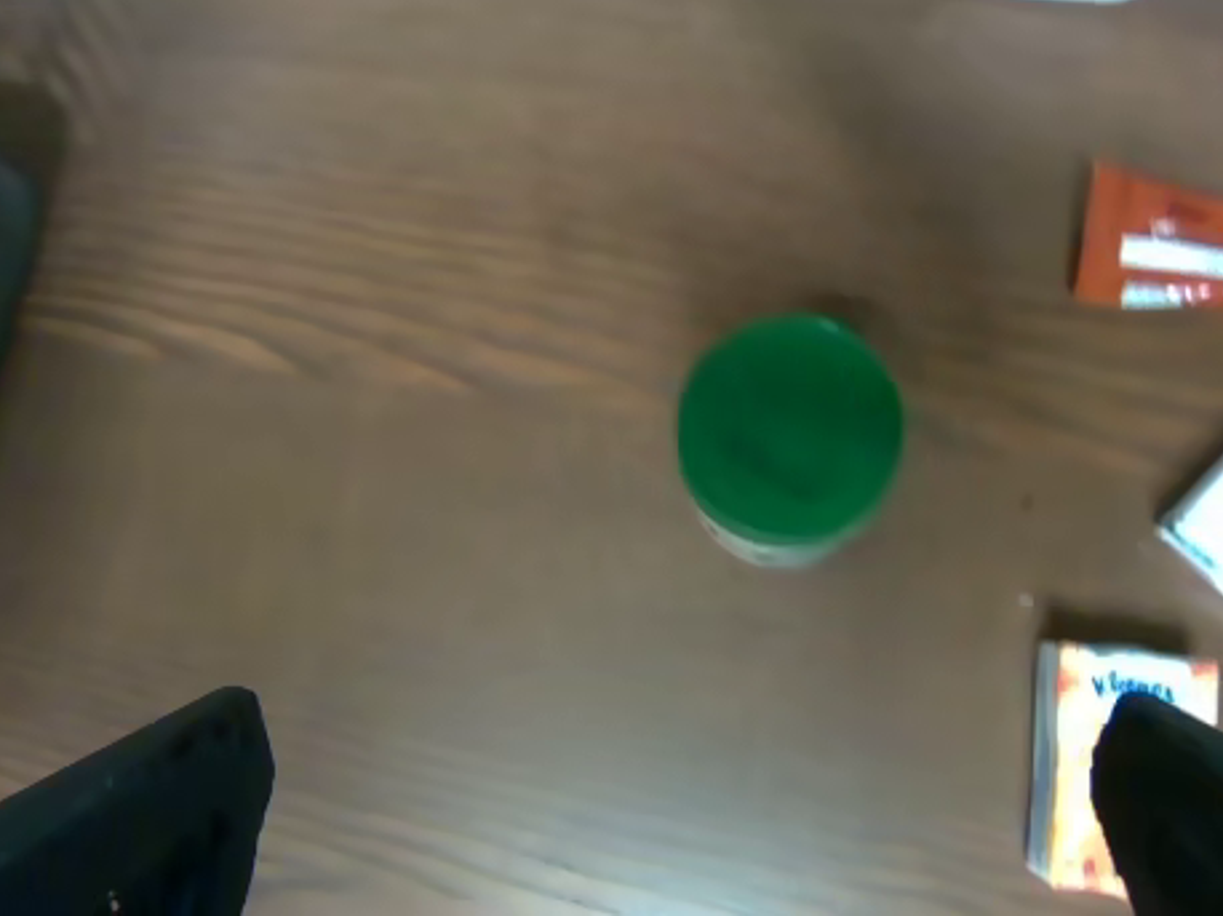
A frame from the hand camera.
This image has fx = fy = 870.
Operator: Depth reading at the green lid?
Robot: about 248 mm
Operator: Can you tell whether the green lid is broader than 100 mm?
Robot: nope
